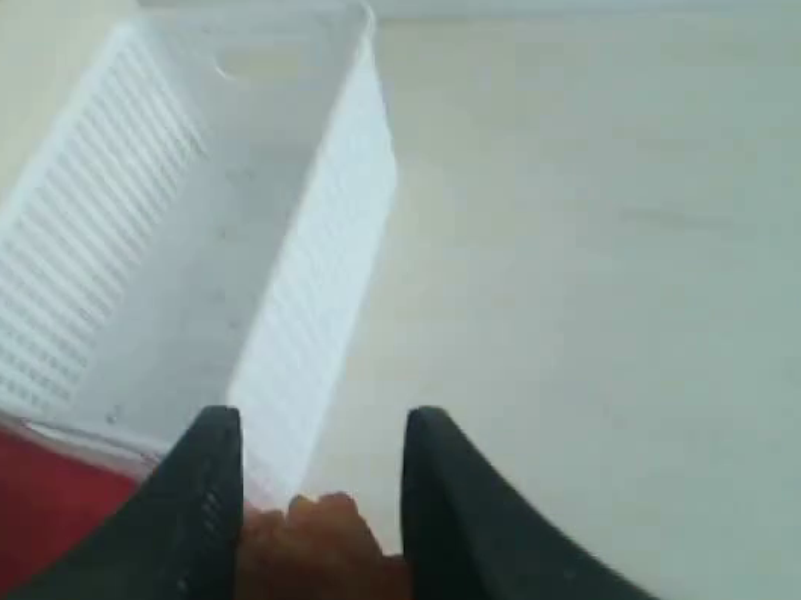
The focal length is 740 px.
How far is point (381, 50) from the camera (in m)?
0.45
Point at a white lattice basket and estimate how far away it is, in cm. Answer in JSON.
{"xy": [173, 265], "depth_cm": 39.4}
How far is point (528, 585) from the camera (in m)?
0.07
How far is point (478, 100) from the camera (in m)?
0.40
